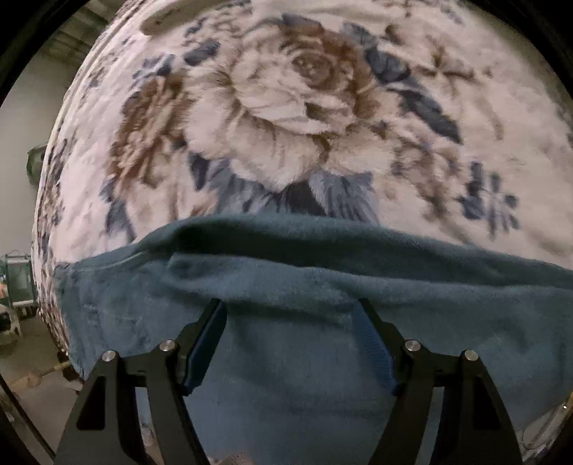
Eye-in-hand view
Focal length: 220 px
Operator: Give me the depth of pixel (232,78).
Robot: 17 centimetres
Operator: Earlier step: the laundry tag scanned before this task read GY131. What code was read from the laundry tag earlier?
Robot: The laundry tag read GY131.
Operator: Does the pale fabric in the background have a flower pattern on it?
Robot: Yes, it does.
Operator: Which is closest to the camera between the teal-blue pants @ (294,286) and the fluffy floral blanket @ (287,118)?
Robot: The teal-blue pants
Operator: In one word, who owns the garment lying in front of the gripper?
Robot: Can't tell; the photo doesn't show who it belongs to.
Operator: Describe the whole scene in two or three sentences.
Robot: A plain teal-blue garment lies on a soft, pale surface printed with brown and blue-grey flowers. Two black gripper fingers reach in from the bottom of the view, over the garment. Some blurry, cluttered items can be seen beyond the edge on the left.
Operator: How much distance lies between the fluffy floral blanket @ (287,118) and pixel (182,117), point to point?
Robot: 11 centimetres
